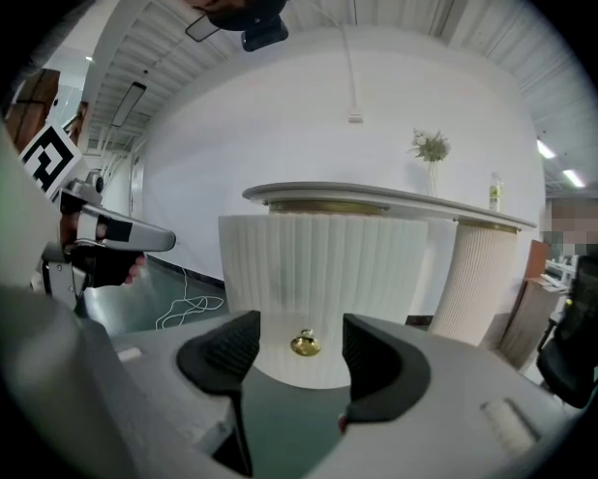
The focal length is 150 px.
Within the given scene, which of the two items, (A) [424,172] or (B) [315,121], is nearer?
(A) [424,172]

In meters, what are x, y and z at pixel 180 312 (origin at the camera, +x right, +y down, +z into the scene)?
(-0.929, 0.566, 0.895)

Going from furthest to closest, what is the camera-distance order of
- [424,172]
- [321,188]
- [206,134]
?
[206,134] > [424,172] > [321,188]

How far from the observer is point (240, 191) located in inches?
40.91

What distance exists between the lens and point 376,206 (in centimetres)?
35.7

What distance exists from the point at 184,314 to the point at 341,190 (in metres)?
1.306

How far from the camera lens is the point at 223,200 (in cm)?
110.5

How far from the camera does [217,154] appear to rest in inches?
41.82

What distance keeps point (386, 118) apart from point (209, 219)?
1528 millimetres

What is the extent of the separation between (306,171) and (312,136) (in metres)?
0.235

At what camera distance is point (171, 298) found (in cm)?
102.5

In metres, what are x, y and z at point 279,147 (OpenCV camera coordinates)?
(-0.135, -0.622, 0.894)

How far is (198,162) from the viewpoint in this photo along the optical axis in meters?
1.143

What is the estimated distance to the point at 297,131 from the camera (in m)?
0.839

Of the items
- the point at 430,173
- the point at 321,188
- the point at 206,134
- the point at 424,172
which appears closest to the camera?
the point at 321,188

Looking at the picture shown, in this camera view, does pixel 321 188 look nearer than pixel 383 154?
Yes

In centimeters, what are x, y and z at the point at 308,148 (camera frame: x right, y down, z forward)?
(5.7, -57.5, 84.0)

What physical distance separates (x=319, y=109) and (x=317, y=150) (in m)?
0.301

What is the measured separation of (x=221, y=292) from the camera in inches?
47.09

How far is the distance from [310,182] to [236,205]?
97.1 centimetres

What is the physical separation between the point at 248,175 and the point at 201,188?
54.8 centimetres

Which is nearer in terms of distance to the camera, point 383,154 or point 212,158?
point 383,154

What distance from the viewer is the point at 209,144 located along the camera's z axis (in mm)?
1077
